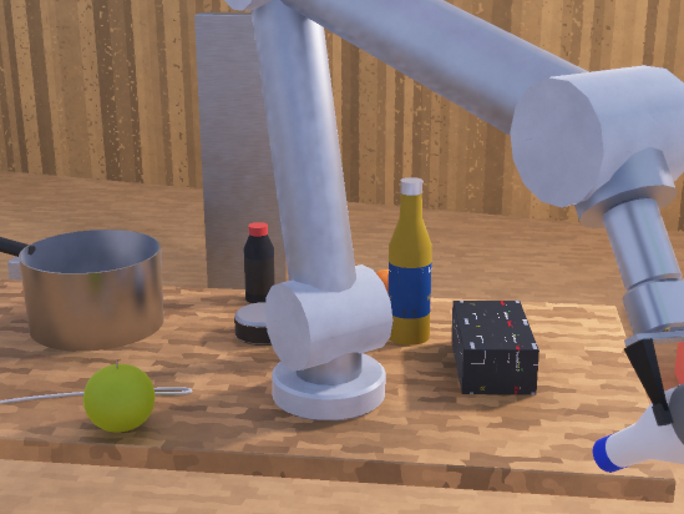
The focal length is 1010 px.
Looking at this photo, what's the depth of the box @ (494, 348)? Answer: 1.25 m
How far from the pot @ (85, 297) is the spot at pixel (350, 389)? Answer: 0.41 m
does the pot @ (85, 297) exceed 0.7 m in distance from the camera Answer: Yes
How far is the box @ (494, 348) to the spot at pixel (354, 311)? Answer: 0.19 m
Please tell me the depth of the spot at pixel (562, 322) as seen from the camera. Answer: 1.49 m
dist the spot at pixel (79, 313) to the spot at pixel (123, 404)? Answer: 0.27 m
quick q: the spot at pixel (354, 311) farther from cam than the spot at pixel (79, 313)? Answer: No
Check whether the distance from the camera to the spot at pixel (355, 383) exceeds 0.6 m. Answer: Yes
